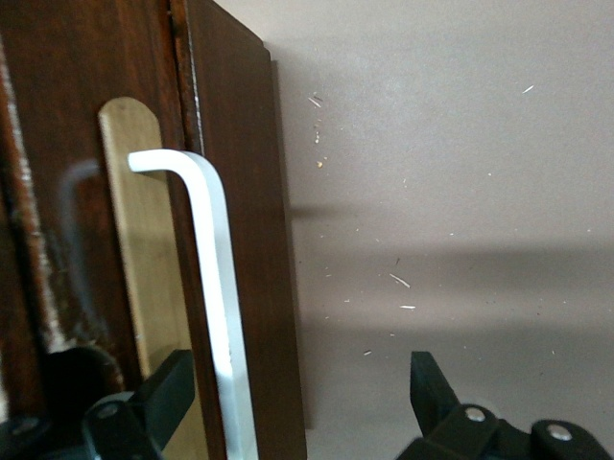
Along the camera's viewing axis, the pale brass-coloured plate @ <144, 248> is 13.6 cm out.
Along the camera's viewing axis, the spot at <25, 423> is 10.1 cm out.
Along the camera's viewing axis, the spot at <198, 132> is 17.2 cm out.
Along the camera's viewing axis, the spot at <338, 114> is 26.6 cm out.
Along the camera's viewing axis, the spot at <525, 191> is 24.0 cm out.
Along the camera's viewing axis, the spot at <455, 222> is 25.5 cm out.
